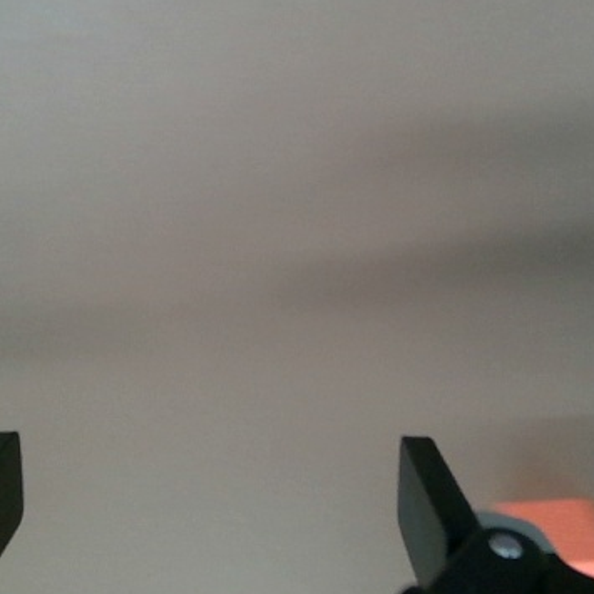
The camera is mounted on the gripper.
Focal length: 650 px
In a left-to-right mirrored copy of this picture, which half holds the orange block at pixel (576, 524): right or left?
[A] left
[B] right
A

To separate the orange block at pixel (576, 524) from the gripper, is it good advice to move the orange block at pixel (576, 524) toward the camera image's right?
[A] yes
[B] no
A

